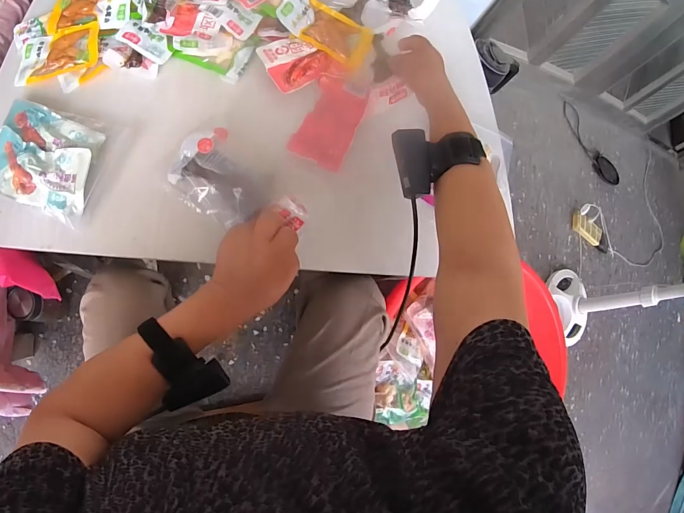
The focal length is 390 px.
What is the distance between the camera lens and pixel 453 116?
0.386 m

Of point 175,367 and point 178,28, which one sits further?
point 178,28

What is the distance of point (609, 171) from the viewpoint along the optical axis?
1436mm

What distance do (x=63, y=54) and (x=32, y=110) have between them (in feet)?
0.316

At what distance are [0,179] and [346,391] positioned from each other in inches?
20.33

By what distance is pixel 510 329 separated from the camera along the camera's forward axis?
0.267m

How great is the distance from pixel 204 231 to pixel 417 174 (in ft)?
0.781

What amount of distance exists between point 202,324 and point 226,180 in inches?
6.40

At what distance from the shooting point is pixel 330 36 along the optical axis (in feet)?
1.603

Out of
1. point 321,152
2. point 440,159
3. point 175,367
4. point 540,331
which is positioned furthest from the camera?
point 540,331

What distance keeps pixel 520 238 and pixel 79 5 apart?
4.244 ft

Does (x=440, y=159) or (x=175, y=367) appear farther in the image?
(x=440, y=159)

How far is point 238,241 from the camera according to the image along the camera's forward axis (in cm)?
36.3

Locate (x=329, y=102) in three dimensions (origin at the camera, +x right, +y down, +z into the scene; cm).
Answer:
(-1.1, -19.9, 47.9)

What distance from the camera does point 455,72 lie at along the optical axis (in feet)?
1.918

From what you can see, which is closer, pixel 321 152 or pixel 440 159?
pixel 440 159

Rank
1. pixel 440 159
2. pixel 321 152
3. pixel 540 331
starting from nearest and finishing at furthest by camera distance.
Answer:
pixel 440 159 → pixel 321 152 → pixel 540 331

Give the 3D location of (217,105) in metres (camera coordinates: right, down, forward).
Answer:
(-0.152, -0.193, 0.449)

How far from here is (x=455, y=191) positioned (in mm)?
375

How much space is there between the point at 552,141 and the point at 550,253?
471 millimetres

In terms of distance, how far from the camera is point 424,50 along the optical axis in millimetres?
425

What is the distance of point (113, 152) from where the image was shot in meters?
0.384

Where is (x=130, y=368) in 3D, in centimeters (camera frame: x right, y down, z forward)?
(-17.6, 9.9, 28.7)
